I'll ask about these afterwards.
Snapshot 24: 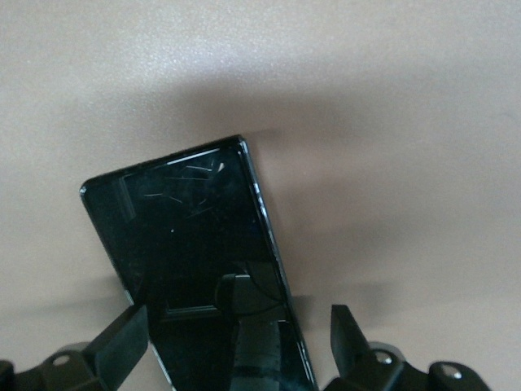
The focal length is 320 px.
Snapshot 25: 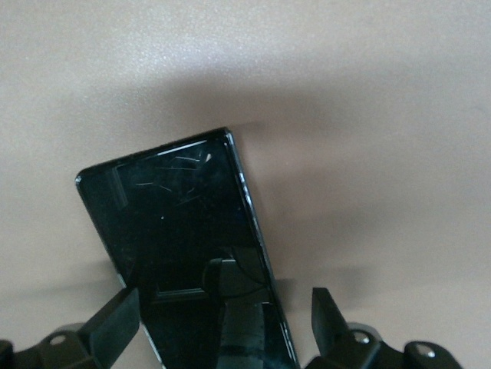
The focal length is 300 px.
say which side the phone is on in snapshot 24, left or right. Left
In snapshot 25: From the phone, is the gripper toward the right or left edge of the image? Right
